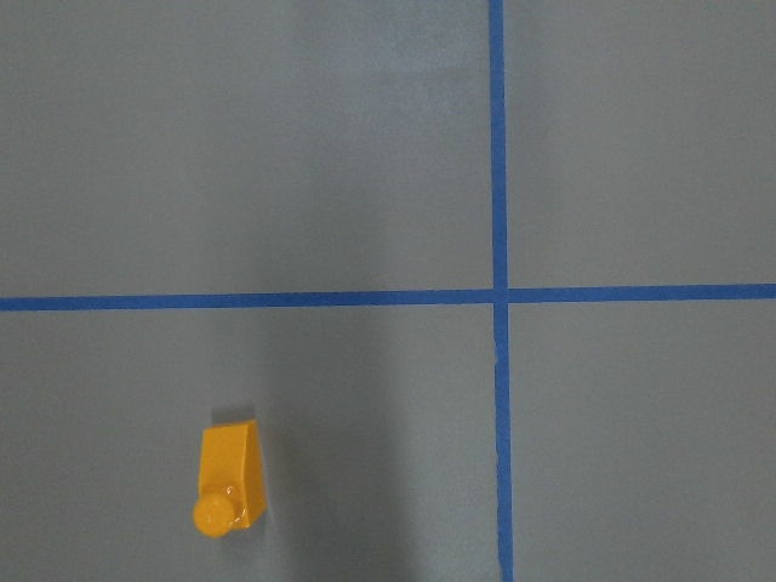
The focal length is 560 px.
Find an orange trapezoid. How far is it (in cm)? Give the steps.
Location: (232, 481)
Edges: (221, 424), (231, 530)
Apparent size = sqrt((231 - 221)**2 + (530 - 424)**2) = 106 px
Physical size ~ 6.9 cm
Distance = focal length * physical size / apparent size = 560 * 6.9 / 106 = 36.5 cm
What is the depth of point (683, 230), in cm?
37.6
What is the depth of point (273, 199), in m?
0.400
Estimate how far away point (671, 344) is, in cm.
37.5
